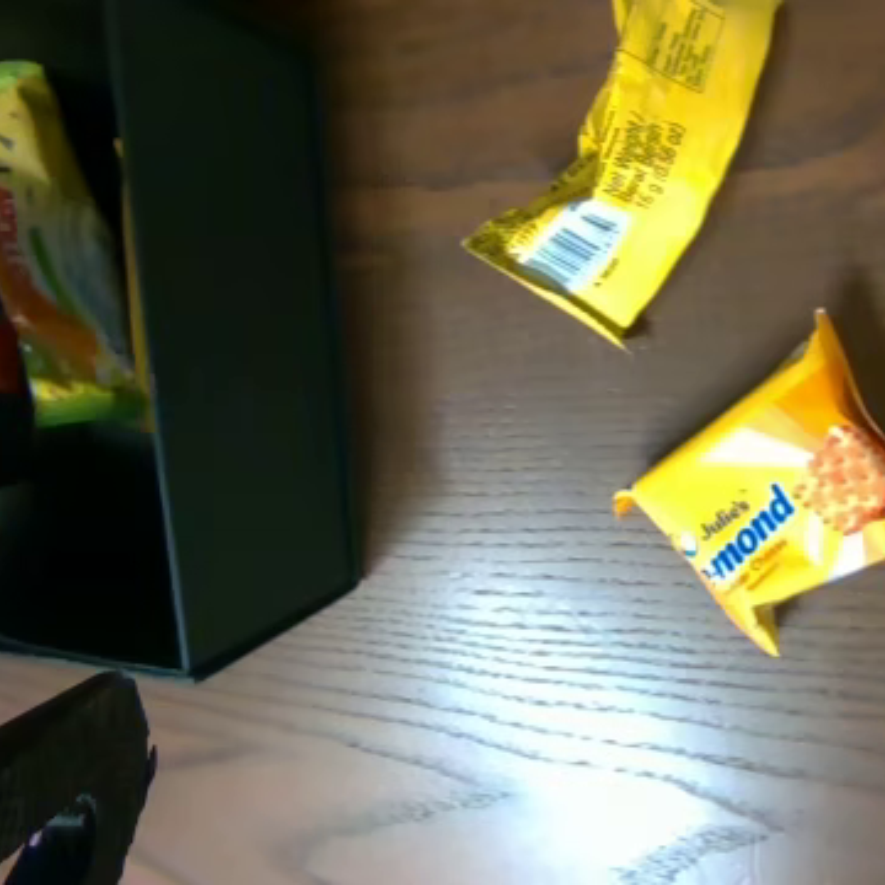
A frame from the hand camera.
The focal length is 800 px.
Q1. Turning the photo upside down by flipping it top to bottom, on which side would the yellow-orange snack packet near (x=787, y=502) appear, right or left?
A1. right

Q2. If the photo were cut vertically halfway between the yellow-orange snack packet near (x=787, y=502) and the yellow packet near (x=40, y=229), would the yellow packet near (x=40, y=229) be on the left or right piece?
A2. left

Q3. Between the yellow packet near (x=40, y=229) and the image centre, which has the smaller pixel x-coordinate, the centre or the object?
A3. the object

